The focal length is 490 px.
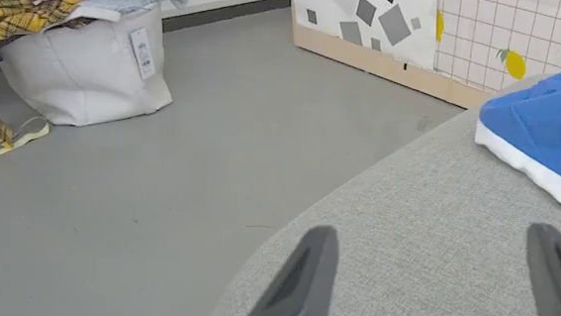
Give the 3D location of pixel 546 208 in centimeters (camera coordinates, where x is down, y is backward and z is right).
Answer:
(3.2, -29.1, 17.5)

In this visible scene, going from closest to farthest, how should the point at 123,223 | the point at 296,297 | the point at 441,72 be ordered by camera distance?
1. the point at 296,297
2. the point at 123,223
3. the point at 441,72

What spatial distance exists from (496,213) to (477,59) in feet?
3.100

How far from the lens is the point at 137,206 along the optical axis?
1021mm

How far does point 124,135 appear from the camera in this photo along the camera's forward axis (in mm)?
1270

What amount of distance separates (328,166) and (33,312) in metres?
0.577

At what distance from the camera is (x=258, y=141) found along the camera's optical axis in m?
1.193

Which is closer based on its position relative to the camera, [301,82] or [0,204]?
[0,204]

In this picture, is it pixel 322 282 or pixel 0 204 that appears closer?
pixel 322 282

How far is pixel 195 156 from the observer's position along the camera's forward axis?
1.154 m

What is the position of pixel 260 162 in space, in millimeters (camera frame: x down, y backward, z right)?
(11, -1110, -40)

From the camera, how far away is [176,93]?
144.5cm

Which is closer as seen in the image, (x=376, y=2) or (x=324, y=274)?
(x=324, y=274)

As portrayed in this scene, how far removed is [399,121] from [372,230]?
0.943m

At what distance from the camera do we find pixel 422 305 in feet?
0.822

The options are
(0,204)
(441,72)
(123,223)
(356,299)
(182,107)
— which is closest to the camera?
(356,299)

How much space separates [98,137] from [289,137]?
0.438 metres

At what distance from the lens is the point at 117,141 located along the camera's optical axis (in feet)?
4.094

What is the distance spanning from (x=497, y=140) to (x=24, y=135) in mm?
1206

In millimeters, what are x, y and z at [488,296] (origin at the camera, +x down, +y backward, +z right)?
(76, -243, 112)

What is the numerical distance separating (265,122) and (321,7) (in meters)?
0.442

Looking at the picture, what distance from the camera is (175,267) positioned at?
0.862 m

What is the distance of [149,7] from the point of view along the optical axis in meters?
1.244
